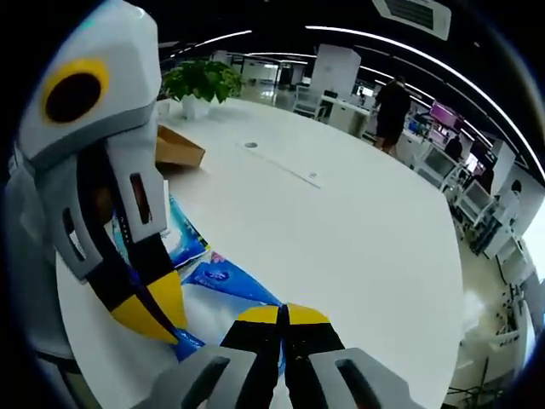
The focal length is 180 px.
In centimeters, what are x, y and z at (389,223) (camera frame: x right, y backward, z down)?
(24.2, -34.7, 1.1)

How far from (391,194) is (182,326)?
21.31 inches

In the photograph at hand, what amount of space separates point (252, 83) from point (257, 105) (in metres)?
5.188

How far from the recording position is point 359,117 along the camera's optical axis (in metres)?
2.570

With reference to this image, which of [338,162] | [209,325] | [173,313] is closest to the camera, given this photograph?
[173,313]

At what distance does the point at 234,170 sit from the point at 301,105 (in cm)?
314.8

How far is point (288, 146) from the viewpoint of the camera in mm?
536

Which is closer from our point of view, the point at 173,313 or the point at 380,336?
the point at 173,313

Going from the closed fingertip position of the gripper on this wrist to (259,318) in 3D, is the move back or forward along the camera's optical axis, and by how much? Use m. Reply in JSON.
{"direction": "back", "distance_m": 0.045}

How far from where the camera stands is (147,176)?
72 mm

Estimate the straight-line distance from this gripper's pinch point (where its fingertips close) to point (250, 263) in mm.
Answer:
117

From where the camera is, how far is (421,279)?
249mm

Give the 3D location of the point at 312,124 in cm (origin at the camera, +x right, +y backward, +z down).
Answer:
(16.2, -81.9, -47.9)

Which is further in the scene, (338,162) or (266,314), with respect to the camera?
(338,162)

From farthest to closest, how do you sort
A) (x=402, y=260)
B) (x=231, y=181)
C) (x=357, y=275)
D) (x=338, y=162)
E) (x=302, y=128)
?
(x=302, y=128)
(x=338, y=162)
(x=231, y=181)
(x=402, y=260)
(x=357, y=275)

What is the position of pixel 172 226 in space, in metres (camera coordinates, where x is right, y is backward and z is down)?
(-0.146, -0.213, 0.010)

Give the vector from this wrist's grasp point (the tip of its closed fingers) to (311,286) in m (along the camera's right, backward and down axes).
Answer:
(0.029, -0.094, 0.034)

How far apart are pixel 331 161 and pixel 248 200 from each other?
31.9 centimetres

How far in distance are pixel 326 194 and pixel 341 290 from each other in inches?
8.50

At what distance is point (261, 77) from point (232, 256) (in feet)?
20.757

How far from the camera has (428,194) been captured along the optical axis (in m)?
0.537

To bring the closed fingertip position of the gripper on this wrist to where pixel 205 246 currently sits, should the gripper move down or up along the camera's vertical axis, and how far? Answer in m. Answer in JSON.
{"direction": "up", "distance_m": 0.022}

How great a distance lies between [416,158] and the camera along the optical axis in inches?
72.14

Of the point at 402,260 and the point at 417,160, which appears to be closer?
the point at 402,260

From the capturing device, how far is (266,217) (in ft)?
0.982

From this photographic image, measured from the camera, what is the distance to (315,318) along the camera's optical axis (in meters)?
0.082

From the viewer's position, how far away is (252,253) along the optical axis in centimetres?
24.5
